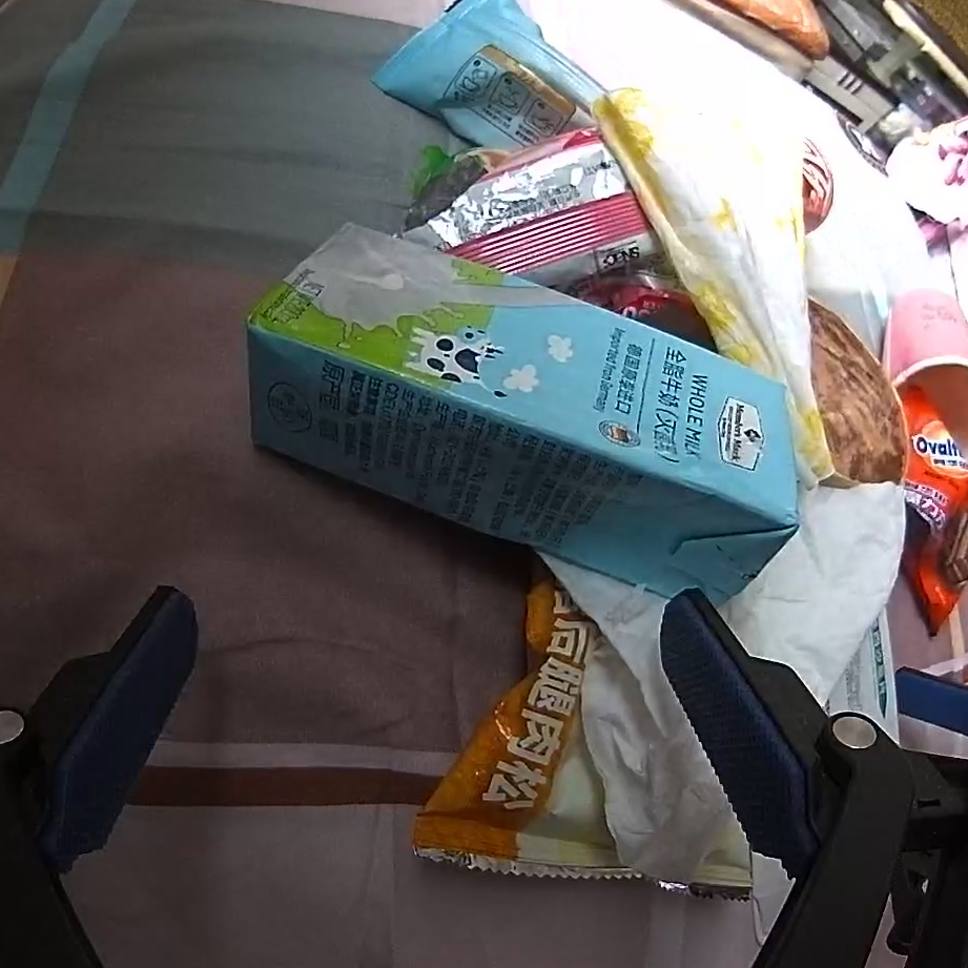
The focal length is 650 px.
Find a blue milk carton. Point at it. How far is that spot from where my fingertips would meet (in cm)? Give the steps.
Where the fingertips would meet: pixel (423, 595), depth ≈ 13.1 cm
Blue milk carton: pixel (515, 410), depth ≈ 12.5 cm
Ahead = object depth - fingertip depth = 12.5 - 13.1 = -0.6 cm
Right of the fingertips ≈ 1.8 cm
Down from the fingertips ≈ -3.8 cm
Straight-line distance = √(ahead² + right² + down²) = √((-0.6)² + 1.8² + (-3.8)²) = 4.2 cm
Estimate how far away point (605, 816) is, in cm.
12.1
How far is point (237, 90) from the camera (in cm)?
20.8
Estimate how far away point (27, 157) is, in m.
0.171
